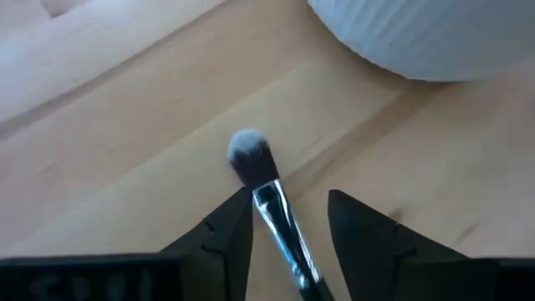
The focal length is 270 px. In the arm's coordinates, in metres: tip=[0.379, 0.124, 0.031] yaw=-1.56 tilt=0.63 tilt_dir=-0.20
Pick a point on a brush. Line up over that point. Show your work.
Brush: at (269, 208)
Where the gripper would land: (289, 202)
Error right in the image ≈ -0.009 m
Error up in the image ≈ -0.003 m
Image right, in the arm's axes = (cos(yaw), sin(yaw)) = (cos(-1.56), sin(-1.56)) = (0.011, -1.000)
Image up, in the arm's axes = (-sin(yaw), cos(yaw)) = (1.000, 0.011)
Move = error right × image right + error up × image up = -0.009 × (0.011, -1.000) + (-0.003) × (1.000, 0.011) = (-0.003, 0.009) m
Goal = tip + move = (0.379, 0.124) + (-0.003, 0.009) = (0.376, 0.133) m
Length of the move = √((-0.003)² + 0.009²) = 0.009 m
Already lined up (within 0.02 m)? 0.009 < 0.02, so yes
